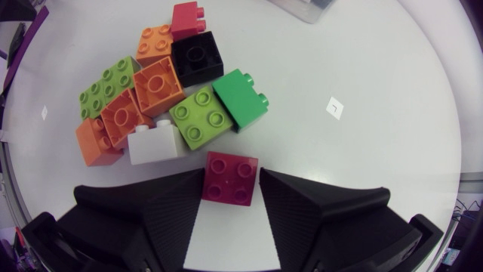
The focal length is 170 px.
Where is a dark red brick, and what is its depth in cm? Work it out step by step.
Location: (230, 179)
Endpoints: (204, 175), (254, 183)
Span in the image = √((254 - 204)² + (183 - 175)²) = 51 px
Actual span ≈ 3.7 cm
Distance = focal length × actual span / span in the image = 170 × 3.7 / 51 = 12.3 cm
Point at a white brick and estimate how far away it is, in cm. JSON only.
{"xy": [155, 143], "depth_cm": 9.1}
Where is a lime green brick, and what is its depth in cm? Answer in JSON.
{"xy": [198, 115], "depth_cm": 10.6}
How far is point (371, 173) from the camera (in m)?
0.12
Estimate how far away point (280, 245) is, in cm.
8.1
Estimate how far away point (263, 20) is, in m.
0.14
